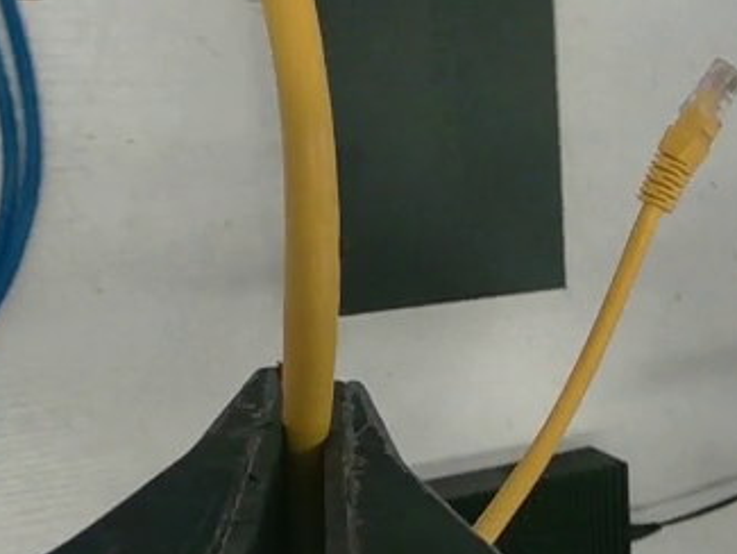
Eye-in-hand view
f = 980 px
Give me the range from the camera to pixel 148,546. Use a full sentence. Looking through the camera, pixel 148,546 is about 3.2 in away.
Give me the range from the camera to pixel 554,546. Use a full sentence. Looking through the camera, pixel 554,546 is about 15.9 in away.
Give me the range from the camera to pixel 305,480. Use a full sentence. Looking through the camera, pixel 305,480 is about 4.7 in away.
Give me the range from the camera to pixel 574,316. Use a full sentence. Looking through the camera, pixel 574,316 is about 17.0 in away.
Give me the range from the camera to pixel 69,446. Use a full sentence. Looking through the camera, pixel 69,446 is about 13.7 in away.
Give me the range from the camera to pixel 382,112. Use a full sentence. Looking through the camera, pixel 382,112 is about 14.2 in away.
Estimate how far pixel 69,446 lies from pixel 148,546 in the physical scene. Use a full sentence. Between pixel 148,546 and pixel 69,446, the distance is 11.1 in.
